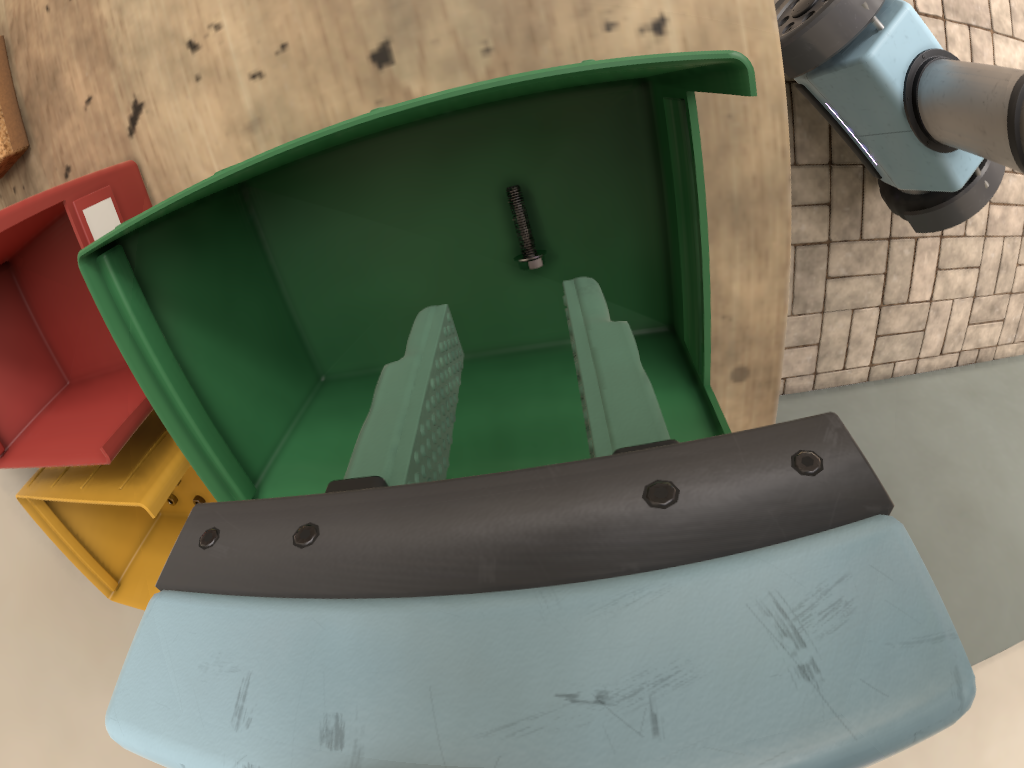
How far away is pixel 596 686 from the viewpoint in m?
0.04

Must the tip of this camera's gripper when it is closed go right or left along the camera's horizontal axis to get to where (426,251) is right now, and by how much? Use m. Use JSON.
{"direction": "left", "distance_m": 0.045}

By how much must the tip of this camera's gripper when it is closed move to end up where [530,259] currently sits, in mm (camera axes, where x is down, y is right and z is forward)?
(-41, 9, 82)

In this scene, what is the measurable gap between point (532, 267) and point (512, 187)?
41mm

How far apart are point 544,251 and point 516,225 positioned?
2.0cm

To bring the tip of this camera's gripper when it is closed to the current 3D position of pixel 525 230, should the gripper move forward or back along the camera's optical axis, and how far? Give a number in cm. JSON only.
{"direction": "forward", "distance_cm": 8.0}

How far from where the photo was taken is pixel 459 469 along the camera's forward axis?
212mm

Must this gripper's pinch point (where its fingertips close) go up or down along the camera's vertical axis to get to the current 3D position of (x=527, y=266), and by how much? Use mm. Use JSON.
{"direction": "up", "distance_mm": 38}

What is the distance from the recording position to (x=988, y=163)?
0.57m

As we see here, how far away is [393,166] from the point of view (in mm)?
226

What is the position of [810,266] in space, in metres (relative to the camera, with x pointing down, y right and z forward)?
(-0.312, 0.792, 1.105)

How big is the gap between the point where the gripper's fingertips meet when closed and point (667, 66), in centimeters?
8.8

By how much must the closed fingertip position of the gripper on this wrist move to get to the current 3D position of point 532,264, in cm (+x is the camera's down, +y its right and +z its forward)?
(-3.9, 1.0, 8.5)

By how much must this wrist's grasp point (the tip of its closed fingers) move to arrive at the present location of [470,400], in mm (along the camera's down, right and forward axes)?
(29, -21, 101)

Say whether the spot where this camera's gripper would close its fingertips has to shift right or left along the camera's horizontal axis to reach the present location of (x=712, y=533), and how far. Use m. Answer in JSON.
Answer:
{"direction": "right", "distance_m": 0.024}

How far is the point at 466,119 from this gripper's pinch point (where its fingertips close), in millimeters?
124

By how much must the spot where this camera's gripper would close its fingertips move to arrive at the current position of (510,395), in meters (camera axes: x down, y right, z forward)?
(0.026, 0.000, 0.097)

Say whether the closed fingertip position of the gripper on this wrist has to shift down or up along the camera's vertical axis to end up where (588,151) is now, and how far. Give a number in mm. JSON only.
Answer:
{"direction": "up", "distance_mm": 92}

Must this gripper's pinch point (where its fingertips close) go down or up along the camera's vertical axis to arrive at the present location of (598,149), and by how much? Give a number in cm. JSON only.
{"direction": "up", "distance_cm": 9.3}
